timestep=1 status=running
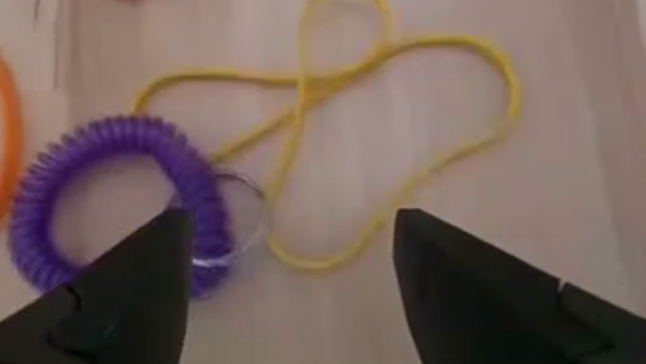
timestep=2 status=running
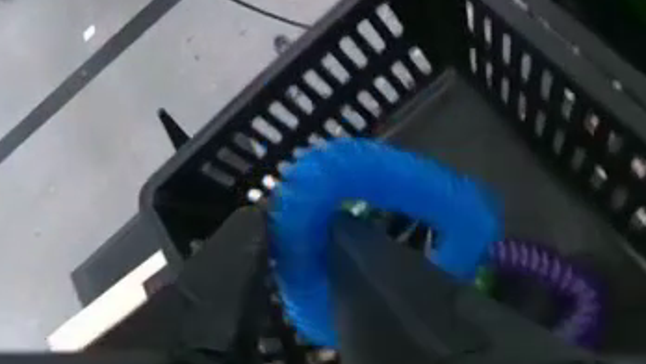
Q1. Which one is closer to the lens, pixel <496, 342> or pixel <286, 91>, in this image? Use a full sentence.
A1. Checking pixel <496, 342> against pixel <286, 91>, the one with less depth is pixel <496, 342>.

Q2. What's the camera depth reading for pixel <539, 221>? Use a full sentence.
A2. Pixel <539, 221> appears at a camera distance of 18.5cm.

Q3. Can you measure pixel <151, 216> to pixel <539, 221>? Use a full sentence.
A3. Taking depth into account, pixel <151, 216> and pixel <539, 221> are 11.3cm apart.

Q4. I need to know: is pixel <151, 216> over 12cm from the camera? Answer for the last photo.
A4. Yes

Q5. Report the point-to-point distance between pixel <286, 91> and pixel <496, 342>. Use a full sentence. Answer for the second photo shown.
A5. Pixel <286, 91> and pixel <496, 342> are 12.1cm apart.

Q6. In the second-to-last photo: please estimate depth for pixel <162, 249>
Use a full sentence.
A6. Looking through the camera, pixel <162, 249> is about 8.6cm away.

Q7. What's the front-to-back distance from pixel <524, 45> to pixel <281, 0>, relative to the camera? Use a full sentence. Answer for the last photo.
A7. How much farther pixel <281, 0> is than pixel <524, 45> from the camera: 127.4cm.

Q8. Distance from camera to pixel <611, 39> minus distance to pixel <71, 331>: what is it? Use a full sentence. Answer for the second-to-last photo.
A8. Taking pixel <71, 331> as the reference, pixel <611, 39> is farther away by 8.2cm.

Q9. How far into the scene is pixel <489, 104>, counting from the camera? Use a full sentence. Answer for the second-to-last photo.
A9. Pixel <489, 104> is at a depth of 14.3cm.

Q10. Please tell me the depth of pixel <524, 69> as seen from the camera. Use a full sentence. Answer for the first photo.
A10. From where the picture was taken, pixel <524, 69> is about 14.3cm away.

